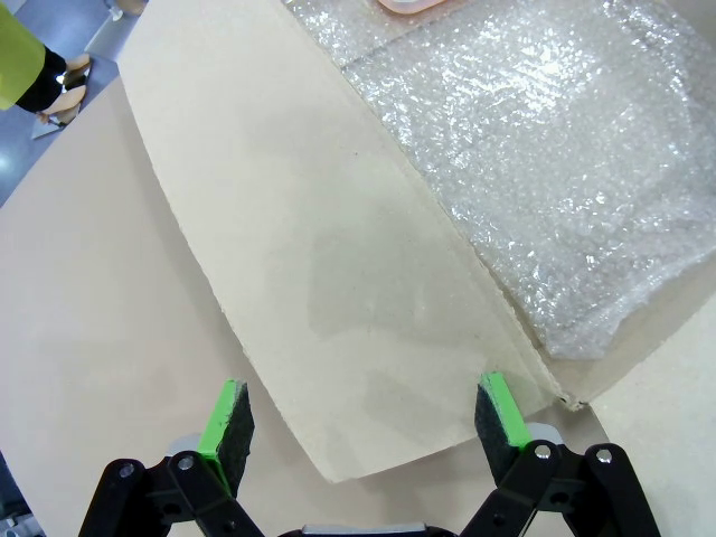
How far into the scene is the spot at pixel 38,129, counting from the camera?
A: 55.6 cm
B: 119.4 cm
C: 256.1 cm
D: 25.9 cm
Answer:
B
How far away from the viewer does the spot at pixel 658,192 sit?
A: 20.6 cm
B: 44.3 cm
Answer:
A
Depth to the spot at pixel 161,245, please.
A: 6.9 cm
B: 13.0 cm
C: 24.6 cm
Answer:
C
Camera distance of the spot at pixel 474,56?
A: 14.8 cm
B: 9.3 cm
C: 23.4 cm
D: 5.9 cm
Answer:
C
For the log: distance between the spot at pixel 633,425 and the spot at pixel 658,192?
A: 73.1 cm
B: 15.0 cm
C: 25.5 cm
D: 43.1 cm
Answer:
B
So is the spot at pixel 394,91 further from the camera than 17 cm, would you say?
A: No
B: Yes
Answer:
B
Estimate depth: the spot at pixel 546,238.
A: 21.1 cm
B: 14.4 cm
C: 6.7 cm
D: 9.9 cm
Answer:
A
